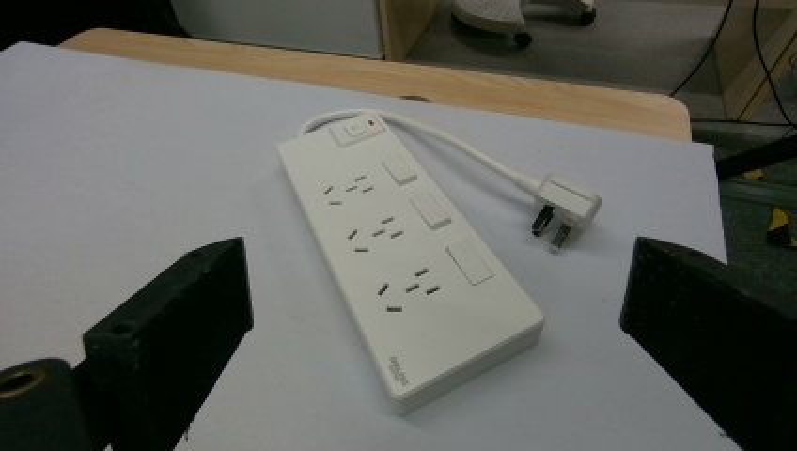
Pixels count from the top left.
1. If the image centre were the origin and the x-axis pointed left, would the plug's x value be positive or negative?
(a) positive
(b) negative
(b) negative
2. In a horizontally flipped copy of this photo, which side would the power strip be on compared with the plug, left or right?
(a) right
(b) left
(a) right
